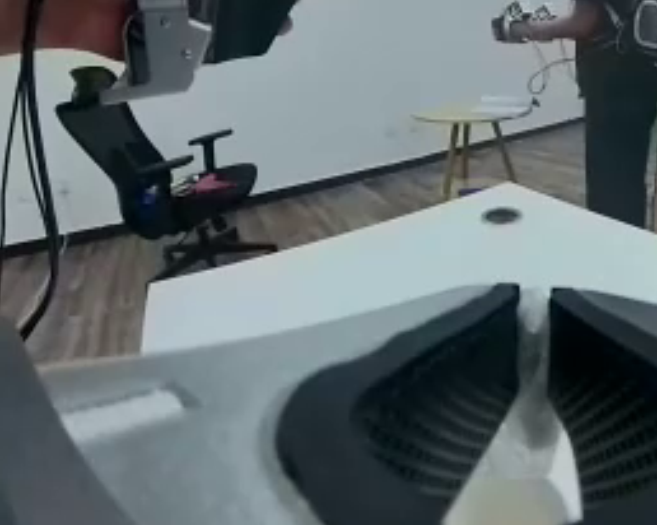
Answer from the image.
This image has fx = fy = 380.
camera-to-spot at (x=546, y=113) distance (meters)	3.12
the spot at (x=597, y=123) camera distance (meters)	0.94
the spot at (x=561, y=251) z distance from camera (meters)	0.41
